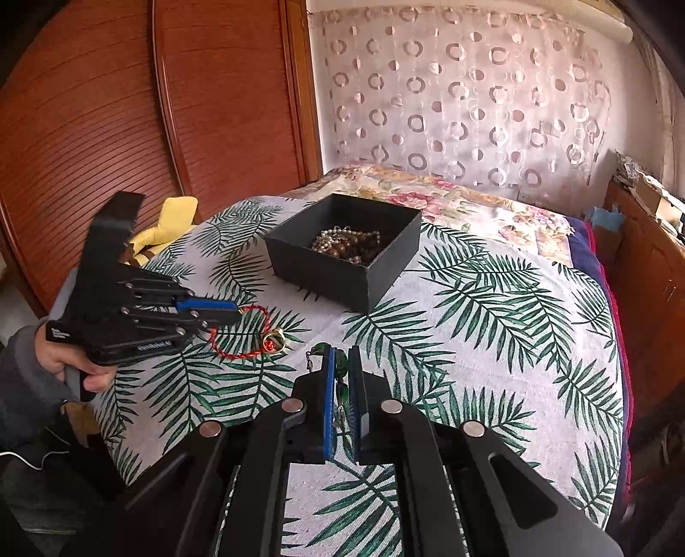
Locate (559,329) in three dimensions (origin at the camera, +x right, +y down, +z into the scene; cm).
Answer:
(22.1, 4.1, 19.7)

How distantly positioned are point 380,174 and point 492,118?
3.356 feet

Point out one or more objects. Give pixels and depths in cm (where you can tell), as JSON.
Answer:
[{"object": "black box", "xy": [326, 279], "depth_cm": 24.5}, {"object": "red cord", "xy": [240, 354]}, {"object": "wooden wardrobe", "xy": [129, 129]}, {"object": "green bead chain", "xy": [341, 364]}, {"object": "floral blanket", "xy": [450, 202], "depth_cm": 109.6}]

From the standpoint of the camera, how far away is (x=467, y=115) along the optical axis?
1.425 meters

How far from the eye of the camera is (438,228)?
35.4 cm

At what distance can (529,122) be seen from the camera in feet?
3.904

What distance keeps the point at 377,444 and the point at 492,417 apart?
0.461ft

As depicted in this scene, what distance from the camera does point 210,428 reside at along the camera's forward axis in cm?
6.5

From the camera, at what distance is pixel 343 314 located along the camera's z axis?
0.248m

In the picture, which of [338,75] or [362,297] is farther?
[338,75]

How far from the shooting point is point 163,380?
0.655ft

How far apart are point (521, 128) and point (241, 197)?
6.082 feet

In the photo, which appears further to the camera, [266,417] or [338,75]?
[338,75]

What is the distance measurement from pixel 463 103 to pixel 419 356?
1.978 metres

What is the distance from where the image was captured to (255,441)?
0.202 feet

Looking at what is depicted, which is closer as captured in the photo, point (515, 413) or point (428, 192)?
point (515, 413)

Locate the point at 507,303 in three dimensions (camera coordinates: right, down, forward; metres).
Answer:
(0.172, 0.015, 0.234)

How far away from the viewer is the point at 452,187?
3.902 ft
